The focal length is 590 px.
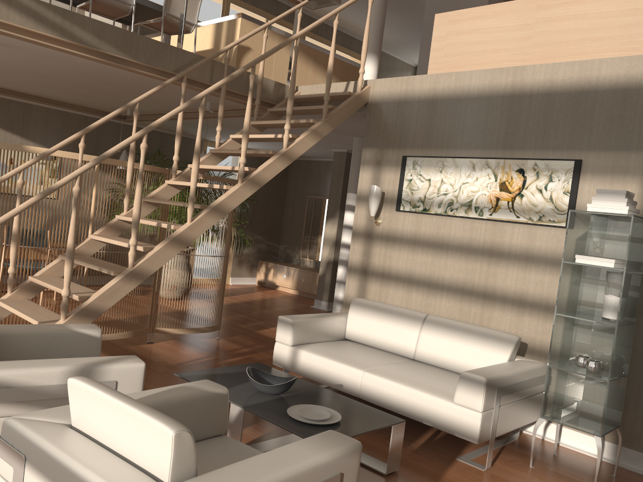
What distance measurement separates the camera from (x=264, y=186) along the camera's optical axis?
419 inches

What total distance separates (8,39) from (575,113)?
4.40 m

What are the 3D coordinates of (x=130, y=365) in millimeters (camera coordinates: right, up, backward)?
(-901, -588, -2754)

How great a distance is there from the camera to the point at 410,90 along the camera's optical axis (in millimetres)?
5145

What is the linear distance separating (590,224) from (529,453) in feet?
5.08

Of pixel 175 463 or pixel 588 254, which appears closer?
pixel 175 463

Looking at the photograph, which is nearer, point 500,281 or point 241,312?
point 500,281

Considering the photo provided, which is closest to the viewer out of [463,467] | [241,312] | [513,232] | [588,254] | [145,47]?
[463,467]

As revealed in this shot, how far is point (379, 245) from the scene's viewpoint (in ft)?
17.3

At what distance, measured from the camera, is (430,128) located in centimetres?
498

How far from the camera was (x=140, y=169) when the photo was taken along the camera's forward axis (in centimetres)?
389

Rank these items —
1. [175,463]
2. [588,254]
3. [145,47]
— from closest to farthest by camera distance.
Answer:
[175,463] → [588,254] → [145,47]

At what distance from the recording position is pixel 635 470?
3.74 metres

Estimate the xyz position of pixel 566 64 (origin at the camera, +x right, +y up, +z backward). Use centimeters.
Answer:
(176, 127, -423)

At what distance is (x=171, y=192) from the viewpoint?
5123mm

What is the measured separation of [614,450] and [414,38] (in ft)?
30.9

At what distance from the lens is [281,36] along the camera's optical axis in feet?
24.0

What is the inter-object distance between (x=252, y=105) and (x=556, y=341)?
368 centimetres

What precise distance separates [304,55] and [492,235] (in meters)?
4.19

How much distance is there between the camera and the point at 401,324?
14.8ft

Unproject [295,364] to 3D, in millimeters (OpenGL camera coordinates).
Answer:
(-195, -926, -4364)

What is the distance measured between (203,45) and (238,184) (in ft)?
11.7

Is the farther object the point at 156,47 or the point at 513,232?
the point at 156,47
